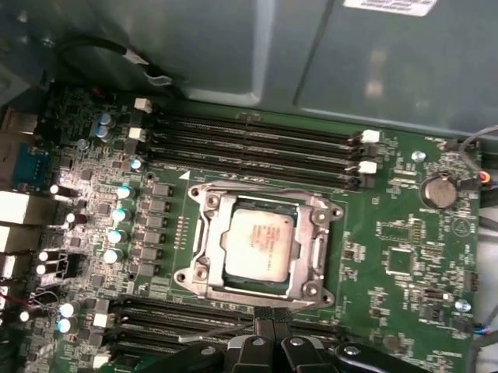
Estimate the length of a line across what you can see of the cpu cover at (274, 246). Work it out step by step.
Real size ≈ 8.4 cm
Endpoints: (195, 237), (325, 253)
Apparent size = sqrt((325 - 195)^2 + (253 - 237)^2) = 131 px
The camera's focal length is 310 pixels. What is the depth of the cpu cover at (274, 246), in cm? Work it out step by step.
Distance = focal length * real size / apparent size = 310 * 8.4 / 131 = 19.9 cm
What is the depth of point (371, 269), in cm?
19.9
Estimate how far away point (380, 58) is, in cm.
14.0
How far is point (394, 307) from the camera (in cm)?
19.6
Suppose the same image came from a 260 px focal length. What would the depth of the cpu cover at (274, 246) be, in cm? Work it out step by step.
Distance = focal length * real size / apparent size = 260 * 8.4 / 131 = 16.7 cm
